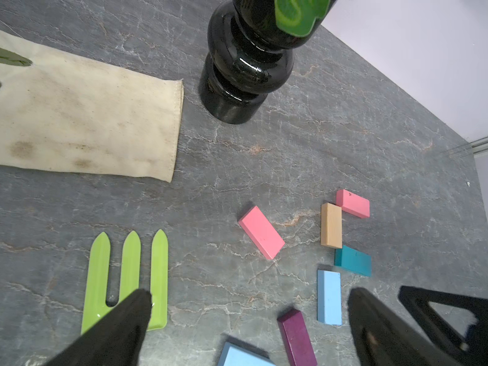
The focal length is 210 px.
<question>By how much should the gripper move forward to bring its tips level with the pink block at (x=254, y=222)?
Options: 4 cm | 10 cm | 7 cm | 15 cm</question>
<answer>15 cm</answer>
<question>do i go right to grab the pink block at (x=254, y=222)?
Options: Yes | No</question>
<answer>Yes</answer>
